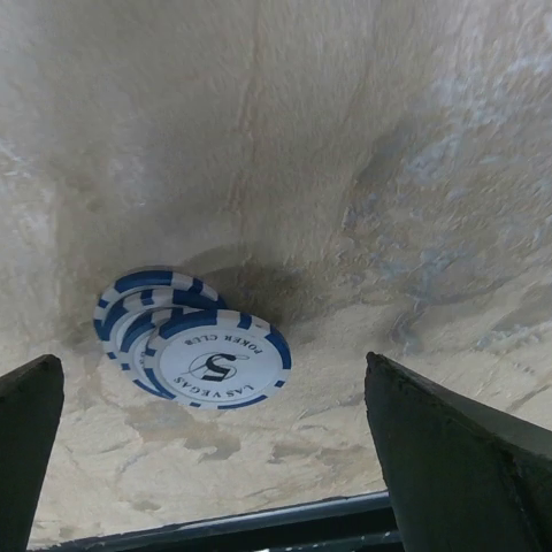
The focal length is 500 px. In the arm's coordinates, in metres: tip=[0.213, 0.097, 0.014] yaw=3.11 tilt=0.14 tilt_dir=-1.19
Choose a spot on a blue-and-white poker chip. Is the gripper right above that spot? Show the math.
Blue-and-white poker chip: pixel (219, 353)
Where the gripper would land: (213, 371)
Gap right in the image: about 0.002 m
Gap up in the image: about 0.014 m
Image right, in the arm's axes = (cos(yaw), sin(yaw)) = (cos(3.11), sin(3.11)) = (-1.000, 0.032)
Image up, in the arm's axes = (-sin(yaw), cos(yaw)) = (-0.032, -1.000)
Move = gap right * image right + gap up * image up = 0.002 * (-1.000, 0.032) + 0.014 * (-0.032, -1.000) = (-0.002, -0.014) m
Target = tip + move = (0.213, 0.097) + (-0.002, -0.014) = (0.211, 0.083) m
Distance to move = sqrt((-0.002)^2 + (-0.014)^2) = 0.014 m
Lined up (within 0.02 m)? 0.014 < 0.02, so yes
